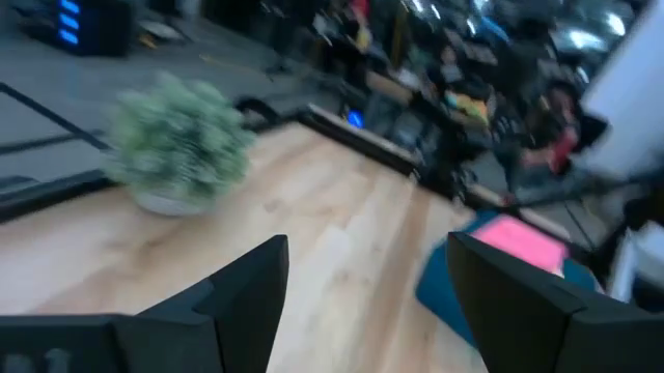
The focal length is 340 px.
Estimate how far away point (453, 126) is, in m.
0.702
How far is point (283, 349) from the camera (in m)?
0.284
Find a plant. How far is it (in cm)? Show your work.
Pixel: (181, 140)
Endpoints: (169, 197), (191, 84)
Size in the image = √((191 − 169)² + (197 − 84)²) = 115 px
Real size ≈ 11.1 cm
Depth = focal length × real size / size in the image = 340 × 11.1 / 115 = 32.8 cm
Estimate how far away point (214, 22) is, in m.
4.400
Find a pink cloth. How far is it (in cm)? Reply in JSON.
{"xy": [505, 233], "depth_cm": 42.6}
